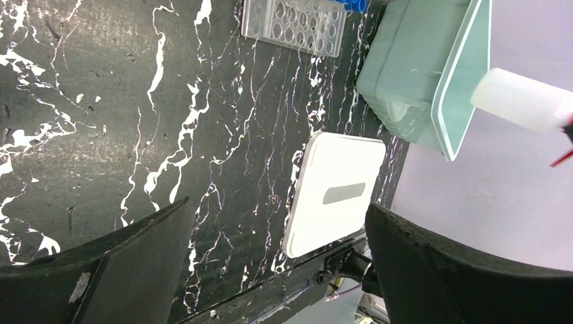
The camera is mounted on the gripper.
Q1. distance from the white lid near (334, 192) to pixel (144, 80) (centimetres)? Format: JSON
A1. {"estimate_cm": 37.4}

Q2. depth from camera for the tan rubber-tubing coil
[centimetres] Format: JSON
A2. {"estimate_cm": null}

